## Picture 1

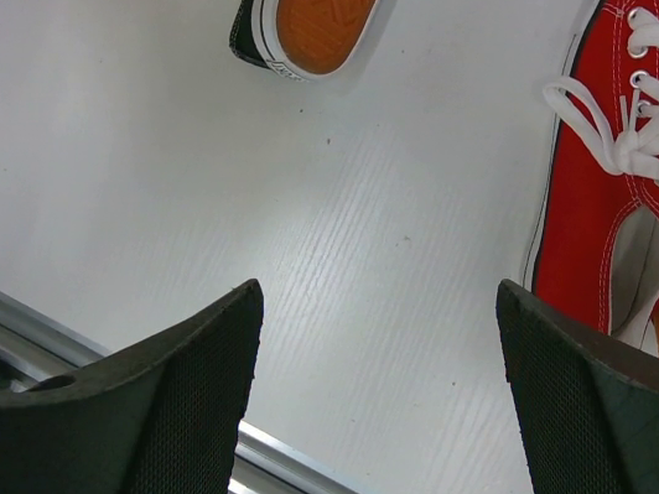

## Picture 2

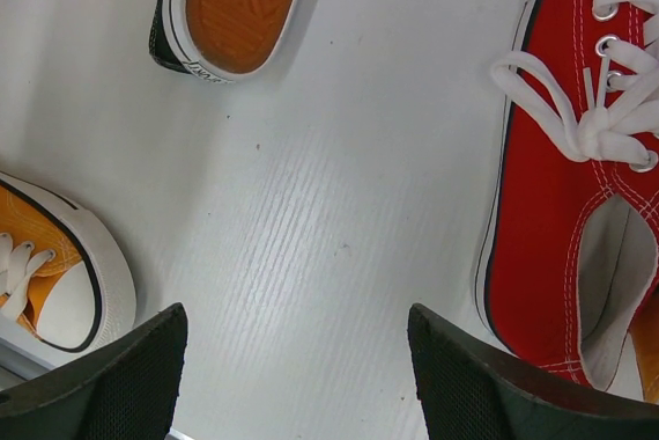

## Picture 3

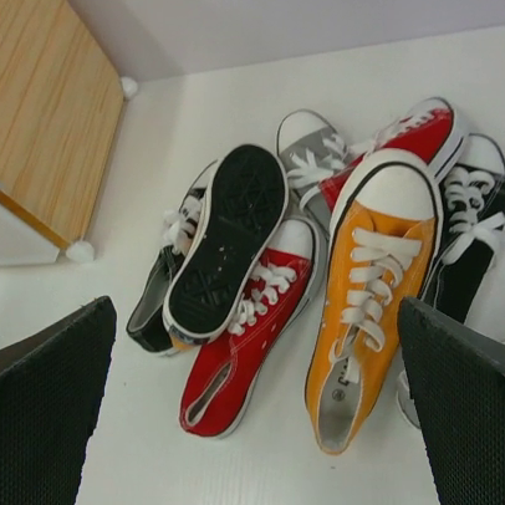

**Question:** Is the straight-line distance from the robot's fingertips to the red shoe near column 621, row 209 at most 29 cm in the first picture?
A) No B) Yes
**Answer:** B)

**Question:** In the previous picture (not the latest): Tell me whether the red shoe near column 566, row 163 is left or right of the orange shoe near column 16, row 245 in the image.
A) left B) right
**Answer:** B)

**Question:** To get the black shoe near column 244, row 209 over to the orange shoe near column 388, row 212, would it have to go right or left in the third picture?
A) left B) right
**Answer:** B)

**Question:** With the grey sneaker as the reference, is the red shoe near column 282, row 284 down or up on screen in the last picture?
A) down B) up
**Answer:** A)

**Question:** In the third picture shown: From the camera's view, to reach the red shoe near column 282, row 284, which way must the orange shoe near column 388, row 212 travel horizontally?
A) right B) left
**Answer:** B)

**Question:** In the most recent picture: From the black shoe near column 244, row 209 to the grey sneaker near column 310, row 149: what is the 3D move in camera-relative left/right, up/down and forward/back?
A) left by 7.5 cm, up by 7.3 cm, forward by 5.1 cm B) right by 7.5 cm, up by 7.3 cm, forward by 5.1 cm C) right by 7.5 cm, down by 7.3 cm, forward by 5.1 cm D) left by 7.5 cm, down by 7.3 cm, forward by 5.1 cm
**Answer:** B)

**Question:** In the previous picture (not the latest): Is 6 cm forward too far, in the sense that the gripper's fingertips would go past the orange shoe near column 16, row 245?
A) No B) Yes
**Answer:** A)

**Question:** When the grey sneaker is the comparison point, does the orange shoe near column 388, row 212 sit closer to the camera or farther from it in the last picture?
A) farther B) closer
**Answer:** B)

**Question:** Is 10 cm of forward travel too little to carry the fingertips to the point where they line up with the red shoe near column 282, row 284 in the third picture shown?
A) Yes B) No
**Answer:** A)

